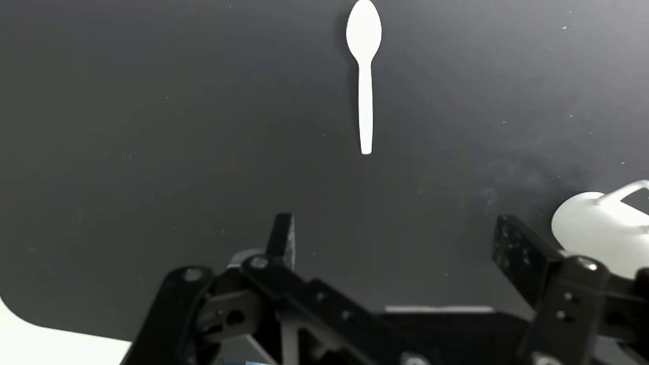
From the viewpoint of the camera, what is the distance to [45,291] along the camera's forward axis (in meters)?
0.488

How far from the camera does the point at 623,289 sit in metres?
0.112

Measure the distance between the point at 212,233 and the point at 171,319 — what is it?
0.370 meters

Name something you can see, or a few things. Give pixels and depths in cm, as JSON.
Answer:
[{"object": "spoon", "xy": [365, 90], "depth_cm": 36.9}, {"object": "mug", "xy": [601, 235], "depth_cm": 34.7}]

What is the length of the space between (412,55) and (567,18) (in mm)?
141

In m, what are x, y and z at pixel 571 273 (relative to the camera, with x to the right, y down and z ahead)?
(0.073, 0.027, 0.111)

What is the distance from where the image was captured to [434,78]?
0.365 meters

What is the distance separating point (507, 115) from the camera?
37.7 centimetres

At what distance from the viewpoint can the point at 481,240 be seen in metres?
0.436

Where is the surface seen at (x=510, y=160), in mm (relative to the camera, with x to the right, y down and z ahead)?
(195, -25, 396)

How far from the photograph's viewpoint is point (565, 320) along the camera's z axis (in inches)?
3.31

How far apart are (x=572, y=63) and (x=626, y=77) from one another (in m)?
0.055

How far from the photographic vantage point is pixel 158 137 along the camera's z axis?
398 millimetres

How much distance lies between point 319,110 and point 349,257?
7.16 inches

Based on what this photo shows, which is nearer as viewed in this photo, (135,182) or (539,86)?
(539,86)

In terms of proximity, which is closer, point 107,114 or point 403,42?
point 403,42

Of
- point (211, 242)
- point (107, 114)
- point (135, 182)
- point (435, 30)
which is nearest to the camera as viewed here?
point (435, 30)

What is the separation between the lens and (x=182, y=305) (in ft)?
0.310
